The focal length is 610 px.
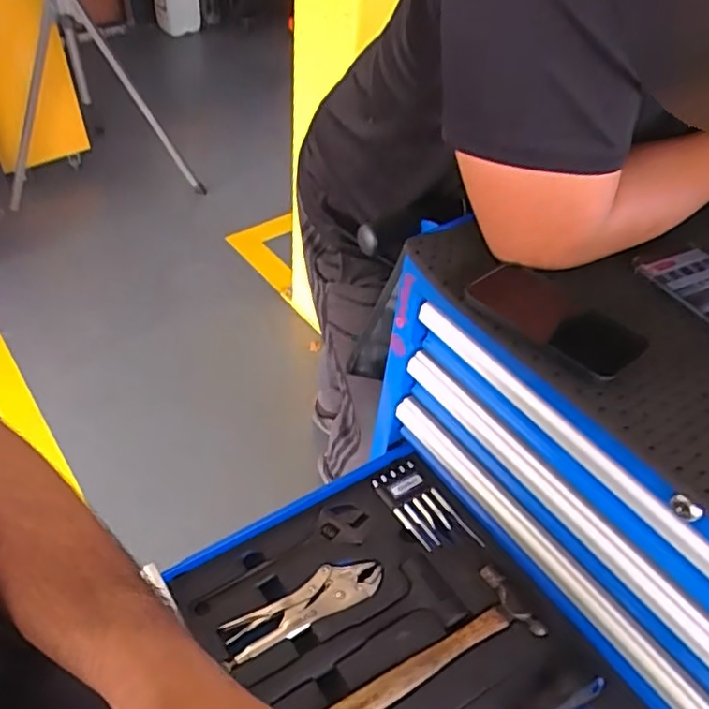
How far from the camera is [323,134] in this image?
0.871m

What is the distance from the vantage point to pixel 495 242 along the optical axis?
0.614 metres

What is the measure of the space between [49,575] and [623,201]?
1.825ft

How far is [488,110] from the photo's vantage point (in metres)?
0.542

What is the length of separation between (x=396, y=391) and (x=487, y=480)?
0.500 feet

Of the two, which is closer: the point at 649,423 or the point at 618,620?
the point at 649,423

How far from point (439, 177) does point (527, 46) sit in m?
0.166

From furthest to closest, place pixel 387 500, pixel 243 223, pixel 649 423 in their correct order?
pixel 243 223
pixel 387 500
pixel 649 423

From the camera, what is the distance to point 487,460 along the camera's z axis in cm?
71.2

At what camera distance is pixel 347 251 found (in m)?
0.941

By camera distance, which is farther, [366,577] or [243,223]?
[243,223]

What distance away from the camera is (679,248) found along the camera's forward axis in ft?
2.260

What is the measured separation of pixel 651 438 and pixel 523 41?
0.322 m

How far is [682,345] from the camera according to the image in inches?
23.05

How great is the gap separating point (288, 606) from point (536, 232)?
0.475m

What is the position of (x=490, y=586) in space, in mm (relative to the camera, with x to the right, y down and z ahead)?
(158, 278, 732)

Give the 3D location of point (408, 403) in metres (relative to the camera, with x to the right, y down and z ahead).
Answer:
(0.064, 0.065, 0.785)

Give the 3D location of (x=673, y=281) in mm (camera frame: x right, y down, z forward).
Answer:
(298, -64, 644)

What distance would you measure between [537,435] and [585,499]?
0.242 ft

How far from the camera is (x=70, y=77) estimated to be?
2474 millimetres

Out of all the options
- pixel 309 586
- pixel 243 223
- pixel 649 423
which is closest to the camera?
pixel 649 423

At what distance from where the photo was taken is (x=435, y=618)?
0.691m
